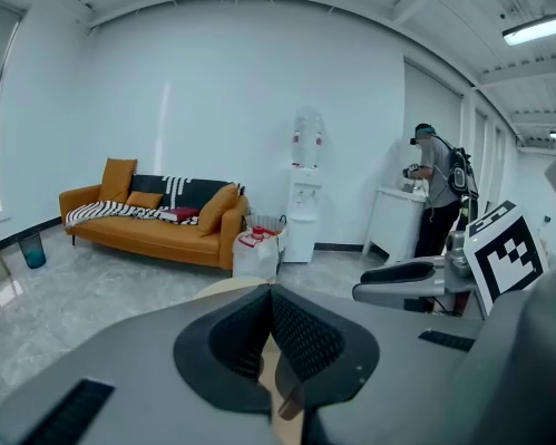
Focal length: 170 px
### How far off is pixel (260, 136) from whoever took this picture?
~145.9 centimeters.

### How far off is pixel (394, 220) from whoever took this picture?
~149.3 centimeters.

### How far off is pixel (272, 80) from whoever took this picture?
~128.4 centimeters.

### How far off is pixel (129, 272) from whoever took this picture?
~102.2 centimeters.

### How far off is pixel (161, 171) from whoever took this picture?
~146.6 centimeters.

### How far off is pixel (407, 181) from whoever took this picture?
~172.0 centimeters.

